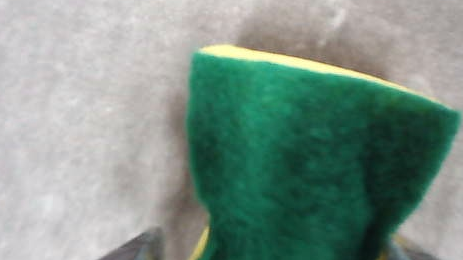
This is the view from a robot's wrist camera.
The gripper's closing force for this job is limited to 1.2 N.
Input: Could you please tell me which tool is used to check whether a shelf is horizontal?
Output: A spirit level
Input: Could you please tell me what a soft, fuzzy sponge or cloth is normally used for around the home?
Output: Wiping and cleaning surfaces
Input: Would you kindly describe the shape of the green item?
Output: It is roughly four-sided, with a wide top edge and sides that narrow towards the bottom.
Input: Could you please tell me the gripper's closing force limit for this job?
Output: 1.2 N
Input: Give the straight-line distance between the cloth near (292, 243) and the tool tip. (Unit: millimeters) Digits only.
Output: 21
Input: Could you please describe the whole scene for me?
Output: A piece of fuzzy, dark green material with a yellow edge fills much of the middle and right of the view. It rests on a soft-looking, greyish-brown surface. The picture is rather blurry, and small dark shapes are partly visible along the bottom edge.
